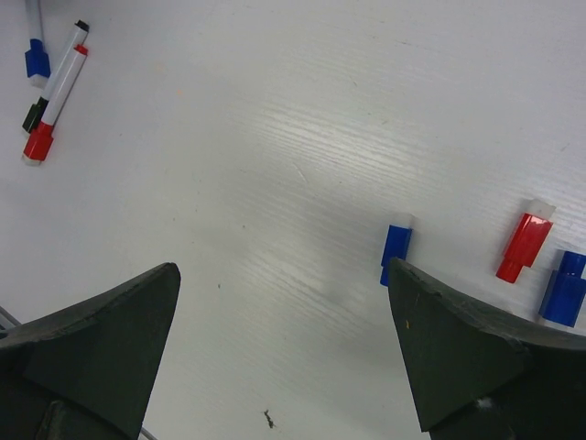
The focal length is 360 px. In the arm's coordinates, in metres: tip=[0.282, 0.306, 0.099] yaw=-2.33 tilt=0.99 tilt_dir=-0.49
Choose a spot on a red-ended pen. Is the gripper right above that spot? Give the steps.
Red-ended pen: pixel (534, 226)
Where the gripper would land: (331, 262)
Error right in the image ≈ 0.101 m
Error up in the image ≈ 0.017 m
Image right, in the arm's axes = (cos(yaw), sin(yaw)) = (cos(-2.33), sin(-2.33)) = (-0.688, -0.725)
Image up, in the arm's axes = (-sin(yaw), cos(yaw)) = (0.725, -0.688)
Move = error right × image right + error up × image up = 0.101 × (-0.688, -0.725) + 0.017 × (0.725, -0.688) = (-0.057, -0.085) m
New position = tip + move = (0.282, 0.306) + (-0.057, -0.085) = (0.225, 0.221) m
Distance to move = √((-0.057)² + (-0.085)²) = 0.102 m
Lined up (within 0.02 m)? 0.102 ≥ 0.02, so no
